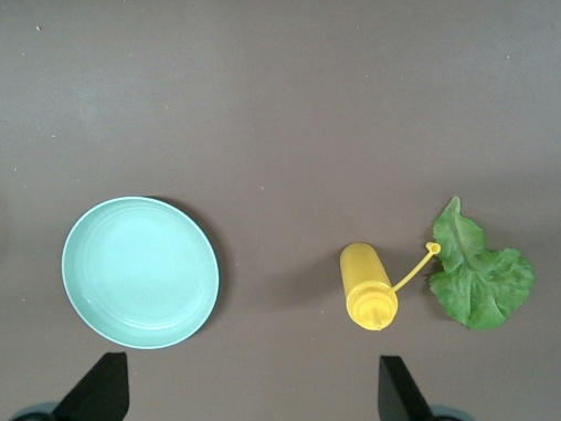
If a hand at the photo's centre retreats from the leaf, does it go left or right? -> Left.
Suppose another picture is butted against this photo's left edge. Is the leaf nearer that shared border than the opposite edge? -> No.
